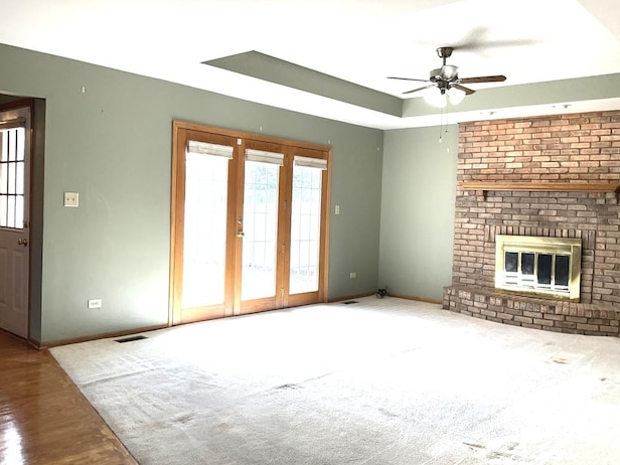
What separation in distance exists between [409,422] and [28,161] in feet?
12.1

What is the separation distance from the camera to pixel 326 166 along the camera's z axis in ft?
22.6

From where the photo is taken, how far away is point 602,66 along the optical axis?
5.06 m

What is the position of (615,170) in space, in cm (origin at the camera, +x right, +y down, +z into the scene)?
(325, -66, 580)

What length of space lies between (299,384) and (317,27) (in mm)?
2393

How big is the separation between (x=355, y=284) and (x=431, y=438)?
4.50 metres

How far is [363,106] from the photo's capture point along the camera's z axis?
20.2 feet

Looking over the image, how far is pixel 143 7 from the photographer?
3244mm

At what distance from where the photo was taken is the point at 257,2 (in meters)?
3.09

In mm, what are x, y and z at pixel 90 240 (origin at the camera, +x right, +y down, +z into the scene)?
(-1896, 65, 4707)

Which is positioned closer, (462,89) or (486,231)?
(462,89)

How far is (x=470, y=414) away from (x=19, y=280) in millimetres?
3865

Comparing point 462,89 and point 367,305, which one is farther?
point 367,305

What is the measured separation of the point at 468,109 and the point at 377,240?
234 centimetres

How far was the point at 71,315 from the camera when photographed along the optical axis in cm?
462

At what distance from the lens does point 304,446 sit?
2.83 m

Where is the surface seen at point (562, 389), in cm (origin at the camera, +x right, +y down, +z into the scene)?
(179, 111, 388)

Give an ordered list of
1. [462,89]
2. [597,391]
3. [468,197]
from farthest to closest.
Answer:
1. [468,197]
2. [462,89]
3. [597,391]

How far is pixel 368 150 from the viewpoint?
7509 mm

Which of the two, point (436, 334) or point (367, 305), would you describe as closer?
point (436, 334)

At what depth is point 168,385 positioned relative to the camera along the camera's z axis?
12.1 feet

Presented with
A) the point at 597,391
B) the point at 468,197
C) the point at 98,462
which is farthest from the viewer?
the point at 468,197

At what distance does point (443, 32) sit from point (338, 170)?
118 inches
